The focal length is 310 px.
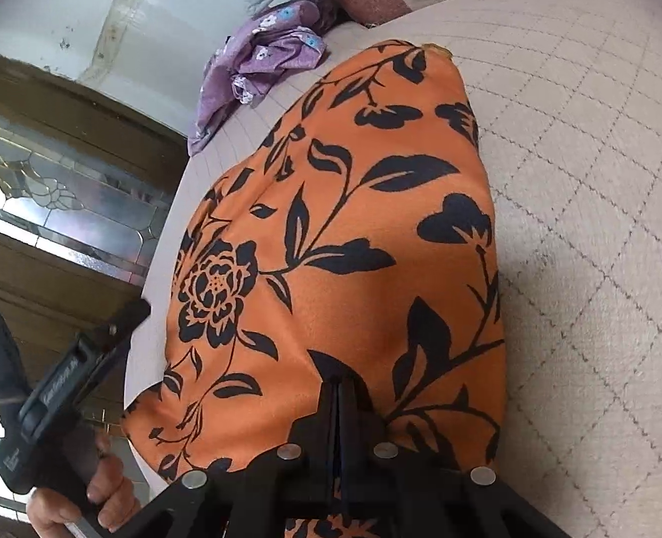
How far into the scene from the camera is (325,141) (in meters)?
0.146

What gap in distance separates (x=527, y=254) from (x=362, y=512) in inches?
4.96

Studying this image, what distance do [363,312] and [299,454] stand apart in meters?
0.055

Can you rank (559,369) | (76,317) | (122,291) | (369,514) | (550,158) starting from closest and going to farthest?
(369,514) → (559,369) → (550,158) → (76,317) → (122,291)

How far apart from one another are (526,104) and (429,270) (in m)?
0.148

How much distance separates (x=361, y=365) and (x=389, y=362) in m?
0.010

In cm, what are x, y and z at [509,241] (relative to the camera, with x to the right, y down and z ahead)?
(8.6, -1.5, 13.1)

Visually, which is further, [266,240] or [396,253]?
[266,240]

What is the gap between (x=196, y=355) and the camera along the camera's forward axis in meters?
0.170

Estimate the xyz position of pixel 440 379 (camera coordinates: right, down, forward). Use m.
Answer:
(0.036, 0.036, 0.093)

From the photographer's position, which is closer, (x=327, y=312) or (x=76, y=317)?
(x=327, y=312)

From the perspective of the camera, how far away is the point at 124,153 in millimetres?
879

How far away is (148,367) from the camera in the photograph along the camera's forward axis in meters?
0.391

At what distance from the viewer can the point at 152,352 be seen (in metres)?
0.396

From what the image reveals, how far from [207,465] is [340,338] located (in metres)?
0.104

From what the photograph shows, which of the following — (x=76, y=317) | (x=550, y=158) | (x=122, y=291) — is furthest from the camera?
(x=122, y=291)

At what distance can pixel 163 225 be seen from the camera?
0.982 m

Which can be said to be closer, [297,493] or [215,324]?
[297,493]

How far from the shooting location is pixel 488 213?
4.26 inches

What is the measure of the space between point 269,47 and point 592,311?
514 mm

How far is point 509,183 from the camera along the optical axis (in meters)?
0.141

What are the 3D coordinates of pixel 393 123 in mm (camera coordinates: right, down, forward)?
(28, -69, 131)

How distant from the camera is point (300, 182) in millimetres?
149
